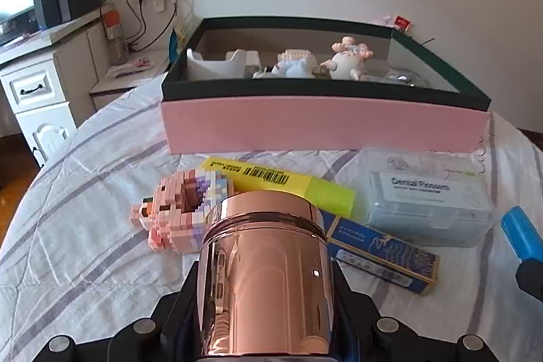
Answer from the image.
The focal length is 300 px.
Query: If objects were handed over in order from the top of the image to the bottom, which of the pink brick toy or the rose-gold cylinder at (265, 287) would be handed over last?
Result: the rose-gold cylinder
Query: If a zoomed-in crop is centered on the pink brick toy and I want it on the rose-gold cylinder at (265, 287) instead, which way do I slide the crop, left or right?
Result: right
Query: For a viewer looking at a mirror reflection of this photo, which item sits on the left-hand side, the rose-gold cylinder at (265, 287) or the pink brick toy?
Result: the rose-gold cylinder
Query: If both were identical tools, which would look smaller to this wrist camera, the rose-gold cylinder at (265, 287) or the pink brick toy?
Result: the pink brick toy
